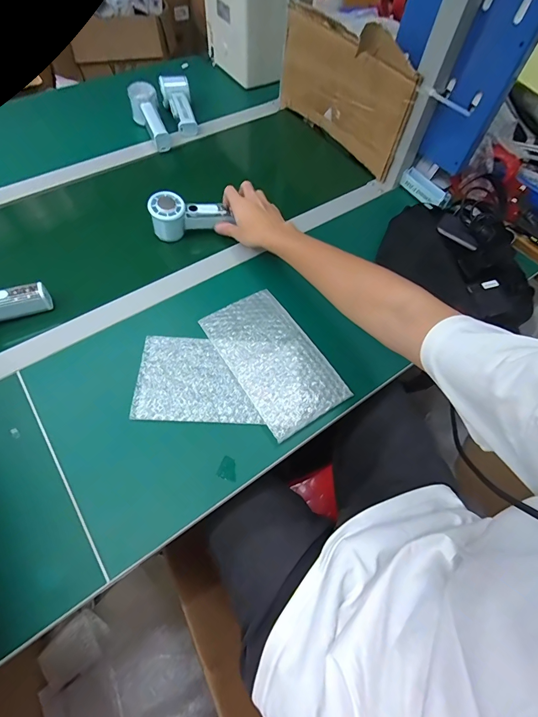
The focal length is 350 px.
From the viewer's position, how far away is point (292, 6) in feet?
2.156

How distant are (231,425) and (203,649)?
49.0cm

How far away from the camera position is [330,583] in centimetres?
40.5

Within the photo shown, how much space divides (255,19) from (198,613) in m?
1.200

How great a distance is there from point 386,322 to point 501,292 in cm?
27.1

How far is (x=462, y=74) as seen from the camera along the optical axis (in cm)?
53.2

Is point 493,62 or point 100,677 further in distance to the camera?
point 100,677

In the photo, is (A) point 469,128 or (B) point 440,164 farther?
(B) point 440,164

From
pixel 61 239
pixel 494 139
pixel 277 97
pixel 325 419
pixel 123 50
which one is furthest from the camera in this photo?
pixel 123 50

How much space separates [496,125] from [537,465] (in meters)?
0.601

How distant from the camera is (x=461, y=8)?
0.472m

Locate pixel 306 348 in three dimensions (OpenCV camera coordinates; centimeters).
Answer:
(5.4, -1.5, 49.6)

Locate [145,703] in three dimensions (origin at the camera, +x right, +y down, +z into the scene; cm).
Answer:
(-28.4, 79.0, 79.5)

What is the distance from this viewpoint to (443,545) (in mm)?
402

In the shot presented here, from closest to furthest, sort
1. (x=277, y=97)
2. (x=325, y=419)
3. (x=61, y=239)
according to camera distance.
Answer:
(x=325, y=419), (x=61, y=239), (x=277, y=97)

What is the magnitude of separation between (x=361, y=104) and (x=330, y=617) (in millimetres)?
812

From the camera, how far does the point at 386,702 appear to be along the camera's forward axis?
12.80 inches

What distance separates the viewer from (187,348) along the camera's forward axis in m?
0.494

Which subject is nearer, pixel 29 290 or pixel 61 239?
pixel 29 290

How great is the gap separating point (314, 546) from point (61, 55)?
2.407 metres

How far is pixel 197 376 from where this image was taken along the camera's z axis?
477mm

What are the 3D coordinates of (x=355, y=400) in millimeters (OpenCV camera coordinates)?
(117, 57, 472)

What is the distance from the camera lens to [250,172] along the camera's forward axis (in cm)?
98.0
